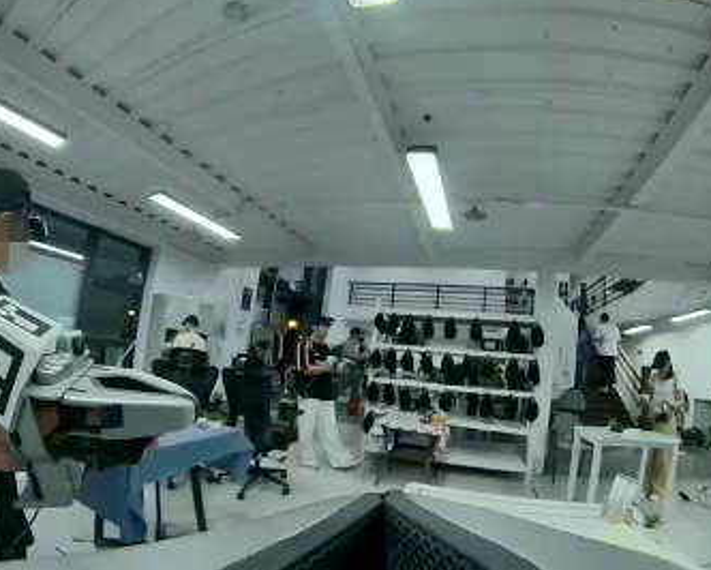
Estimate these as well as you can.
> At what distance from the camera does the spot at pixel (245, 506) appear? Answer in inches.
I'd say 82.6 in.
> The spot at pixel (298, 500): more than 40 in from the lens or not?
Yes.
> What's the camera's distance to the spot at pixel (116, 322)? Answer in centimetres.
It's about 414.3 cm away.
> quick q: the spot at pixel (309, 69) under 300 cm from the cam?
Yes.
